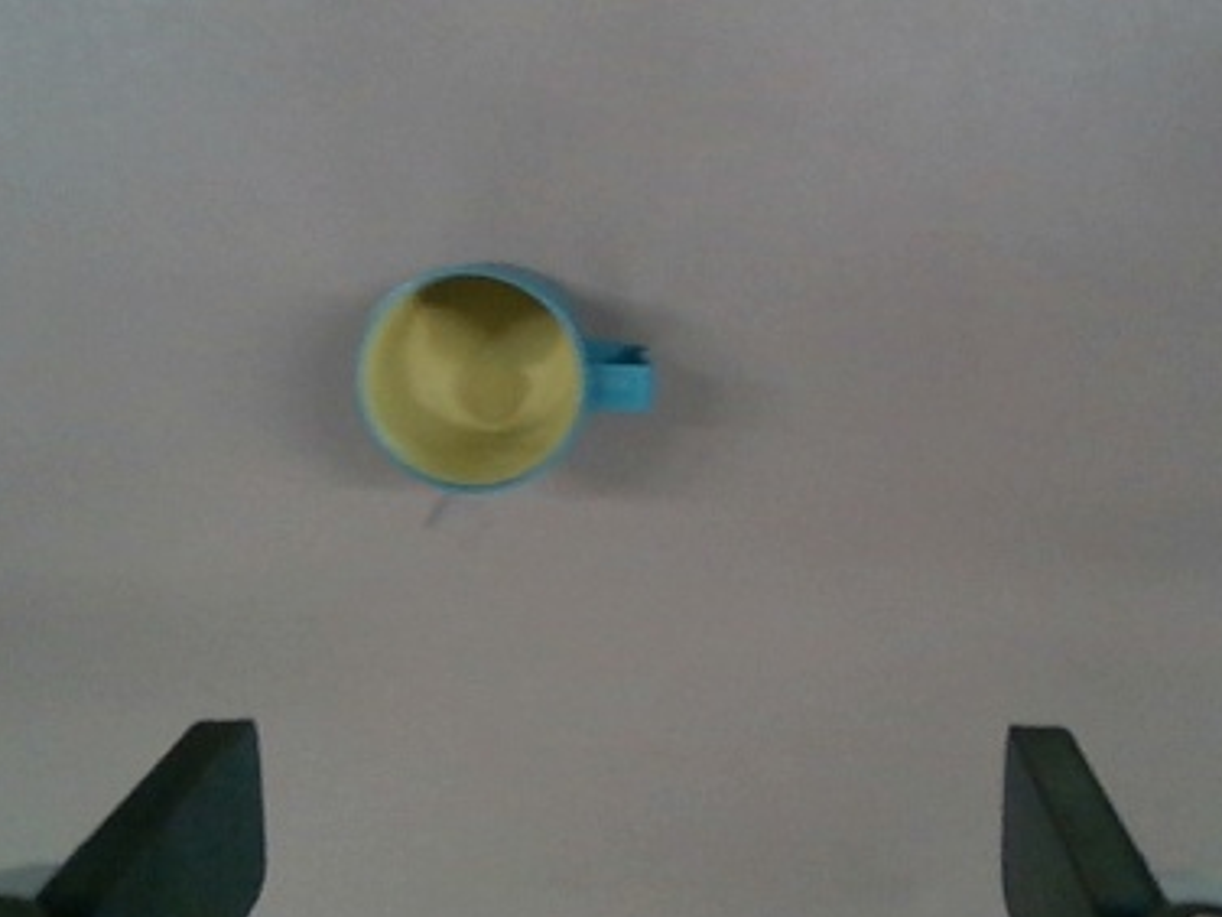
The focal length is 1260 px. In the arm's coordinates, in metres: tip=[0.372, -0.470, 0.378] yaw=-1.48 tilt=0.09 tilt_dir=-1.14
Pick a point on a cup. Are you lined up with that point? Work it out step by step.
Cup: pixel (482, 382)
Where the gripper would land: (615, 414)
Gap right in the image ≈ -0.052 m
Gap up in the image ≈ 0.020 m
Image right, in the arm's axes = (cos(yaw), sin(yaw)) = (cos(-1.48), sin(-1.48)) = (0.091, -0.996)
Image up, in the arm's axes = (-sin(yaw), cos(yaw)) = (0.996, 0.091)
Move = gap right × image right + gap up × image up = -0.052 × (0.091, -0.996) + 0.020 × (0.996, 0.091) = (0.015, 0.054) m
Goal = tip + move = (0.372, -0.470) + (0.015, 0.054) = (0.387, -0.416) m
Distance to move = √(0.015² + 0.054²) = 0.056 m
Lined up (within 0.02 m)? 0.056 ≥ 0.02, so no
